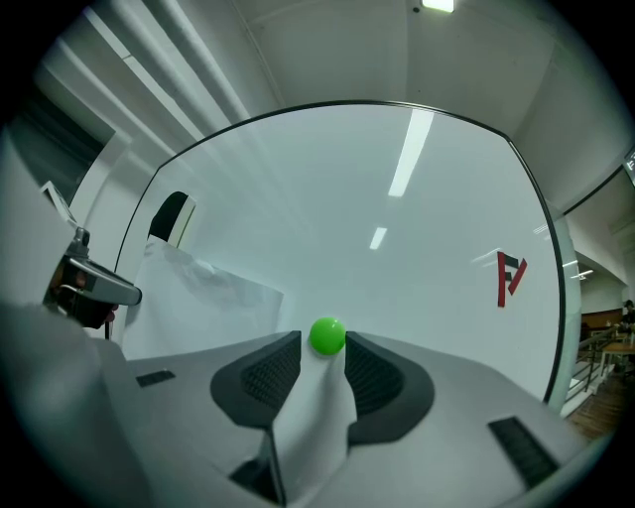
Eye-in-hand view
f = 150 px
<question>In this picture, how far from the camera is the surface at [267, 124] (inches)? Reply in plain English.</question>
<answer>Close to 9.9 inches.</answer>
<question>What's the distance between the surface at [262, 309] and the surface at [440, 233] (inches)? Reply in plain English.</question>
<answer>My estimate is 7.4 inches.</answer>
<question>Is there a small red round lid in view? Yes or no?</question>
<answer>no</answer>
